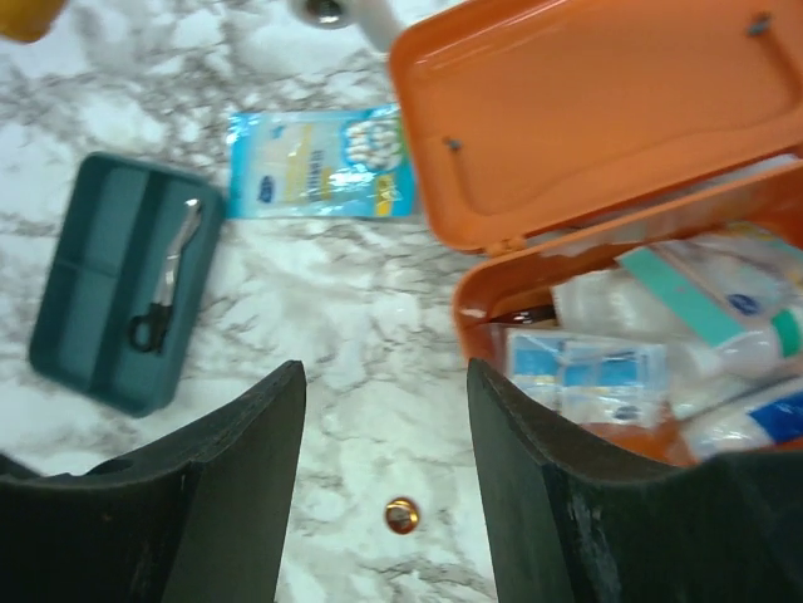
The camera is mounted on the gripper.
Please determine the vector pointing from the gripper's fingertips to the blue packet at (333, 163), with components in centimeters along the camera axes (x right, y up, z backward).
(-5.2, 13.2, -24.6)

